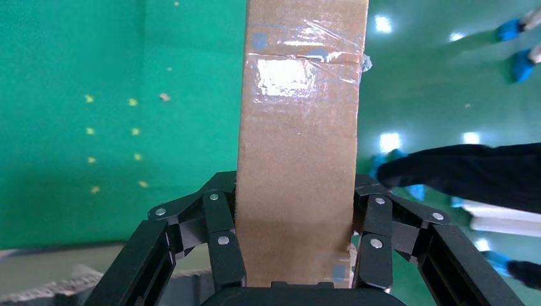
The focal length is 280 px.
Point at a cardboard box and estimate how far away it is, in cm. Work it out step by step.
Position in the image: (305, 33)
Edges: (240, 138), (355, 146)
Size in the image = √((355 − 240)² + (146 − 138)²) = 115 px
Physical size ≈ 4.9 cm
Distance from the camera = focal length × physical size / size in the image = 280 × 4.9 / 115 = 11.9 cm
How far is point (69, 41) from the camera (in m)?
0.493
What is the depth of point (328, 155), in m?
0.119
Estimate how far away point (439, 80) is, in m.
1.047
